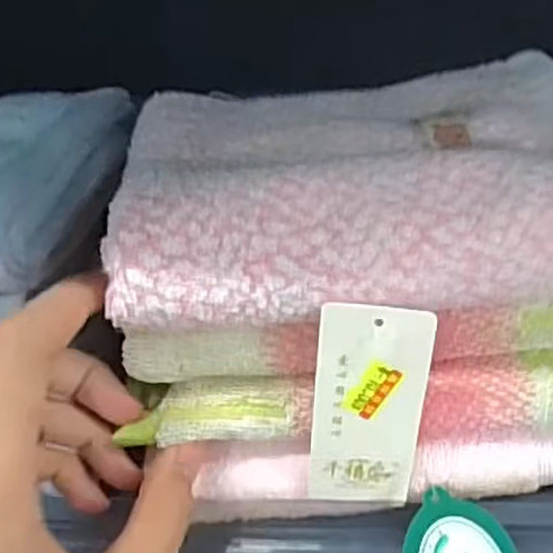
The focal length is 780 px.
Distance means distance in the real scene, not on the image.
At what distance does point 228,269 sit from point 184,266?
0.013 metres

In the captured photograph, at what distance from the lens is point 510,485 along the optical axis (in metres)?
0.266

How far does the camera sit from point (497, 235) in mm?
232

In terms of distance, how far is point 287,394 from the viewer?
0.262 metres

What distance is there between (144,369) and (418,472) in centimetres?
10.0

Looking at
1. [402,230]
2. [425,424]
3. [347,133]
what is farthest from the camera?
[347,133]

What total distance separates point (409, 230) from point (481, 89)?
0.404ft

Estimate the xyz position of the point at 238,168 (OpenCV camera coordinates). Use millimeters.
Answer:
(-12, -34, 257)

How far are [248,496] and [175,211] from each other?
0.105 metres

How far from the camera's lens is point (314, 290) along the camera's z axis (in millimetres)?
236

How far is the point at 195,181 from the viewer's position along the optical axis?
0.823 feet

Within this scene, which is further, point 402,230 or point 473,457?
point 473,457

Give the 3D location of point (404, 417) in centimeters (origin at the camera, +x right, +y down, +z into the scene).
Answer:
(4.2, 4.6, 24.7)

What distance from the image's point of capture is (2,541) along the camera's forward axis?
202 millimetres

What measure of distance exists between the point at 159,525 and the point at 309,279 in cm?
9.1

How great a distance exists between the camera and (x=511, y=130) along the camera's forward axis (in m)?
0.292

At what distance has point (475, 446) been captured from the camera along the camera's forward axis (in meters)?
0.264

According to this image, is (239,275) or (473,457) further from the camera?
(473,457)

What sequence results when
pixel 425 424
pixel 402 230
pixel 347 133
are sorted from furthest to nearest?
pixel 347 133 → pixel 425 424 → pixel 402 230

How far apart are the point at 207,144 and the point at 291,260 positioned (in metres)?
0.088

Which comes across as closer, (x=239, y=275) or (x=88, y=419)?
(x=239, y=275)

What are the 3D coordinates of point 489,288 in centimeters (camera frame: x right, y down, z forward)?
(6.6, 0.4, 23.6)

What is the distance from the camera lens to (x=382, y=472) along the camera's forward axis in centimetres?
25.9
